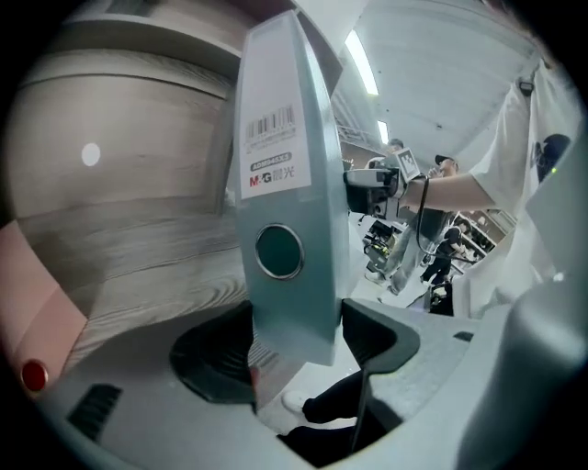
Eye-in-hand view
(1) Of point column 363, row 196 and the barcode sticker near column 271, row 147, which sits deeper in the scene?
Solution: point column 363, row 196
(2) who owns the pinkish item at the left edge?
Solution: Can't tell who owns it from the photo.
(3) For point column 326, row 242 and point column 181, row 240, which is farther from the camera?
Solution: point column 181, row 240
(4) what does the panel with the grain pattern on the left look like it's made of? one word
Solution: Wood
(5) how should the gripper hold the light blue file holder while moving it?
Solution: Keep a firm, even grip on both sides and move it slowly so it doesn't slip or get crushed.
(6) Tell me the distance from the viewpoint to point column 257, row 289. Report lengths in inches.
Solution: approx. 3.1 inches
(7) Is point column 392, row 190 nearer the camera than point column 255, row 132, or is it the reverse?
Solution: point column 255, row 132
